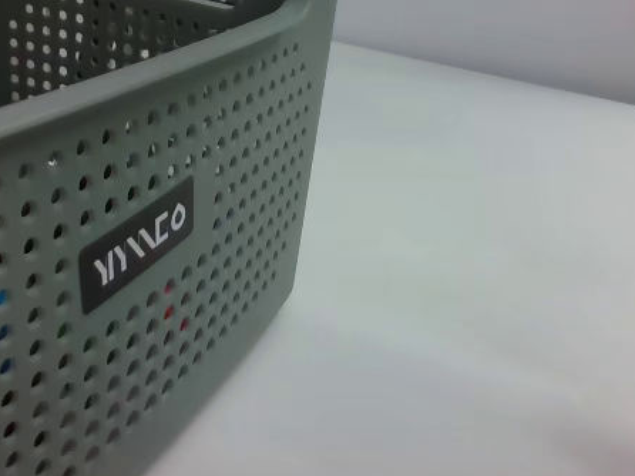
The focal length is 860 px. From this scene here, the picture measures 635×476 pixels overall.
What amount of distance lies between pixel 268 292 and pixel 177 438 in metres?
0.075

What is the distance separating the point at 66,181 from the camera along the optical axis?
21.5cm

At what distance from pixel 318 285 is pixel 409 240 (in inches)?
3.17

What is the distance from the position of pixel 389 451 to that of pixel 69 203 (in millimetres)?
180

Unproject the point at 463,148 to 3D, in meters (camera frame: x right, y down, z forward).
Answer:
(0.107, -0.066, 0.642)

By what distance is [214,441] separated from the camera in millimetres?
337

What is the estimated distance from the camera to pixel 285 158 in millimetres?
349

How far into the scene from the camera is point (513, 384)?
0.391 metres

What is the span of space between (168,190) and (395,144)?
0.392 m

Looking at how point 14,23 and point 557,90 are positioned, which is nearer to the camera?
point 14,23

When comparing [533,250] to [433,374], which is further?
[533,250]

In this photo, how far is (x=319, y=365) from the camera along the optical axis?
1.272 ft

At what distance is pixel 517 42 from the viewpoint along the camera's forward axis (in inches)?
32.29

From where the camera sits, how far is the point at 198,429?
1.120 feet

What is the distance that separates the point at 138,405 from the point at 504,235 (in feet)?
0.970

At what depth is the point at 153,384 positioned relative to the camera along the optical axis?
29.0 centimetres

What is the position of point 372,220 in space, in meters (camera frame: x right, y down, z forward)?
(0.033, -0.011, 0.522)

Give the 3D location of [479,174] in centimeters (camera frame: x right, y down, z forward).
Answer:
(11.1, -4.4, 60.3)

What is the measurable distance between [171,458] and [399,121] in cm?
41.5

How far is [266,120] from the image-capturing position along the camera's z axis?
31.7 cm

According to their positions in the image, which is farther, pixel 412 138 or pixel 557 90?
pixel 557 90

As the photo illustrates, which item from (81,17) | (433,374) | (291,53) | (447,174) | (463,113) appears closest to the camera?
(291,53)

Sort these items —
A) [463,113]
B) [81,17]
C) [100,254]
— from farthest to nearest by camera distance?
[463,113]
[81,17]
[100,254]
